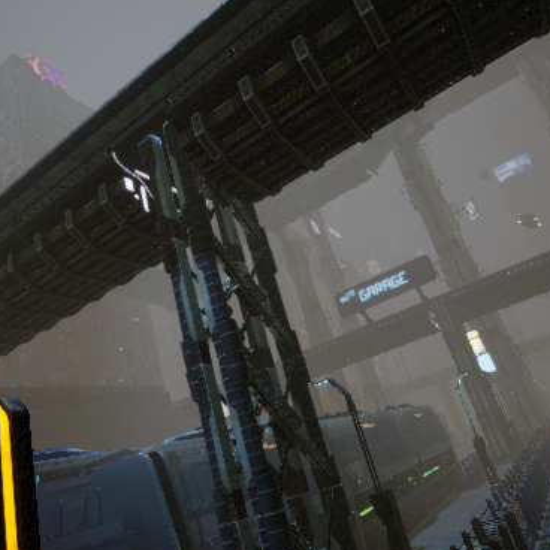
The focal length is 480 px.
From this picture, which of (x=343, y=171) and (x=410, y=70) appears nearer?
(x=410, y=70)

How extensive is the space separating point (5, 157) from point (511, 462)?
6245cm

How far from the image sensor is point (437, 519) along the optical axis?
67.6ft

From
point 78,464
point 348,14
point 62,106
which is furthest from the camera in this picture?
point 62,106

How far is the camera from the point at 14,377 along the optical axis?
160 feet

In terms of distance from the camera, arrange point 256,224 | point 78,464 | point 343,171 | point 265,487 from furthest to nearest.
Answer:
point 343,171 → point 78,464 → point 256,224 → point 265,487

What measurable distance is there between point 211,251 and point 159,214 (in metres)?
1.89

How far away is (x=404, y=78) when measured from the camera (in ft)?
31.8

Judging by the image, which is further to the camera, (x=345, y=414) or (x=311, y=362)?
(x=311, y=362)

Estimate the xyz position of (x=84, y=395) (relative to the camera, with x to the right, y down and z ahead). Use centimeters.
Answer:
(-1575, 995, 3860)

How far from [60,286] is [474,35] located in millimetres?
12154

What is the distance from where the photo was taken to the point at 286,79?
9751 millimetres

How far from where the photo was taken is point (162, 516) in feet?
31.8

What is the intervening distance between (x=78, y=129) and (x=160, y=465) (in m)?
7.94

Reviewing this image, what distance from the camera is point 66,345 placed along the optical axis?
165 feet

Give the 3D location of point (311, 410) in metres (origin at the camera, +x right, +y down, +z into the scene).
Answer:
(0.83, 3.18, 11.17)

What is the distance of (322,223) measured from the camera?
220 feet

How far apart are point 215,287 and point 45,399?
3169 cm

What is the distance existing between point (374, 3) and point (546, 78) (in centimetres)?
5738

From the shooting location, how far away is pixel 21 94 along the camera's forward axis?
60295 millimetres

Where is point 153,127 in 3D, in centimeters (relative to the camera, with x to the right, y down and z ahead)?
(-305, -363, 1183)

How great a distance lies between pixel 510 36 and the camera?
384 inches

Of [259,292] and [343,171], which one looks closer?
[259,292]
